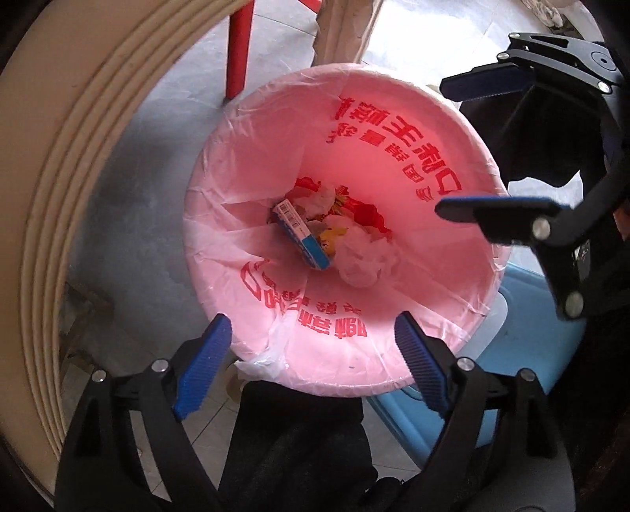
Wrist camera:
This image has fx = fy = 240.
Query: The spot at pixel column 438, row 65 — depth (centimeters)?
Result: 41.9 cm
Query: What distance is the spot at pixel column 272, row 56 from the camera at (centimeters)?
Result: 39.6 cm
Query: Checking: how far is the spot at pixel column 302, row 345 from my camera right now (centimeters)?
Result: 19.4 cm
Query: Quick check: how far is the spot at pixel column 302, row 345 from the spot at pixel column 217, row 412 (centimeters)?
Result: 45.3 cm
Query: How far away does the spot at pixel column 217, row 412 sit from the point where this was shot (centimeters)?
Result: 45.0 cm
